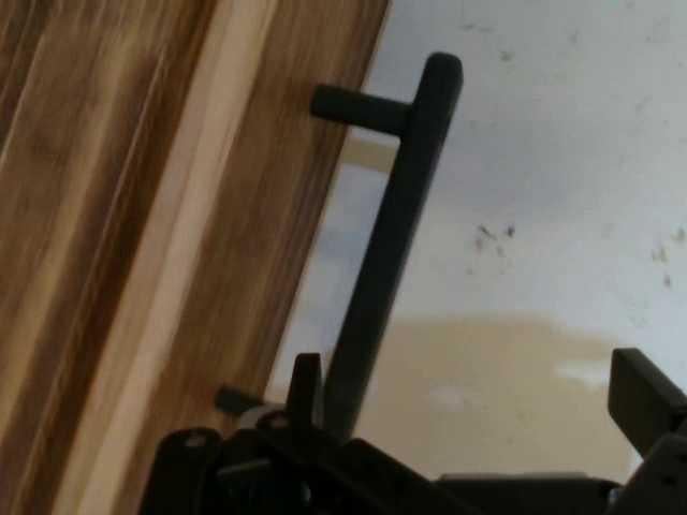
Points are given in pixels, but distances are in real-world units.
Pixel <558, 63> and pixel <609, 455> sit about 0.18 metres from each other.
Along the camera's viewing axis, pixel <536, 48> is 0.32 metres out.
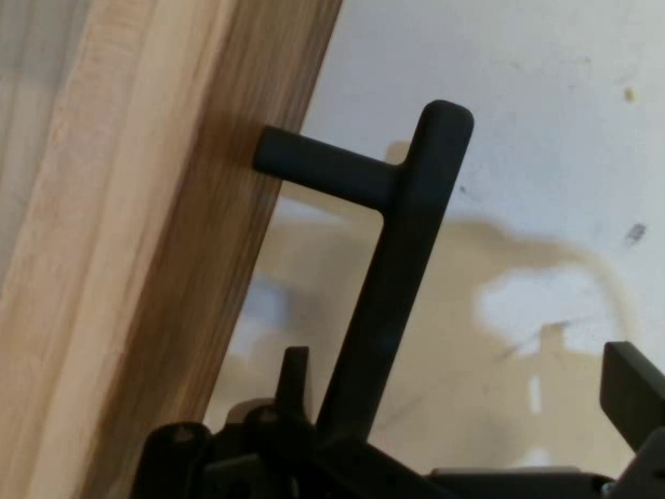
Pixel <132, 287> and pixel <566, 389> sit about 0.17 metres from each other.
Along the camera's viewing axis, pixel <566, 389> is 0.24 metres out.
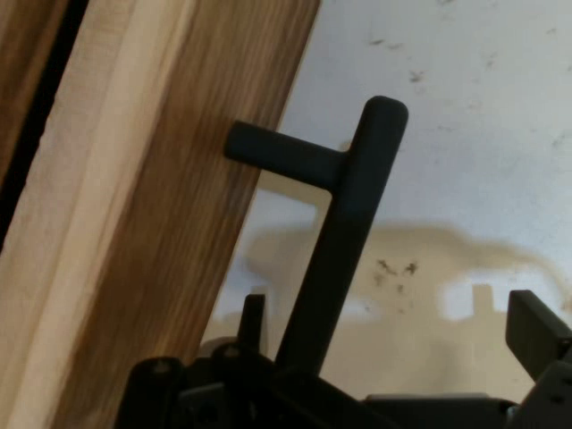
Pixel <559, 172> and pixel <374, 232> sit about 0.08 metres from each other.
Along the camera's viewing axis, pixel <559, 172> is 0.23 metres out.
